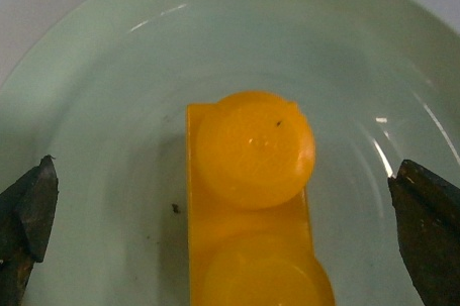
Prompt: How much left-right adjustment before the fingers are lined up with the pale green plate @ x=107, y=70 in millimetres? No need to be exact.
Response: 37 mm to the left

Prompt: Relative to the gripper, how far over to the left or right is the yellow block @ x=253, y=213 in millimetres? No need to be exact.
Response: 7 mm to the right

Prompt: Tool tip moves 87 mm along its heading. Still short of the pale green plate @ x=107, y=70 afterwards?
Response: No

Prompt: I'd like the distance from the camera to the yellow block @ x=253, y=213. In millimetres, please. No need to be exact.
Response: 93 mm

